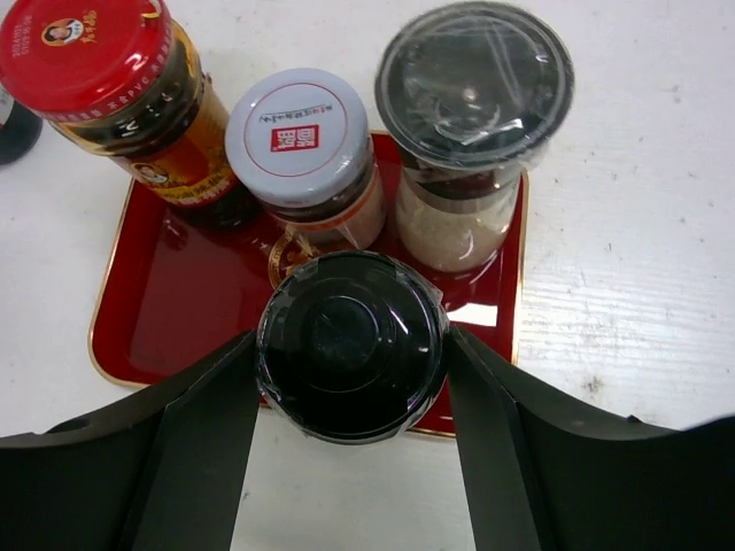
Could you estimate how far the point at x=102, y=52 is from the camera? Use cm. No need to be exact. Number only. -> 16
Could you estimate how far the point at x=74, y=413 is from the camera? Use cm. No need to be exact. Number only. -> 27
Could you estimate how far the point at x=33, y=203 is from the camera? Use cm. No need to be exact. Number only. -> 31
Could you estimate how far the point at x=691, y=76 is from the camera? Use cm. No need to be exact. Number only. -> 28
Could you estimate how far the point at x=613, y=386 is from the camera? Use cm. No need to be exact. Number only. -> 24
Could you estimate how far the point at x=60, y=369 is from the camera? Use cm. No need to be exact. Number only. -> 28
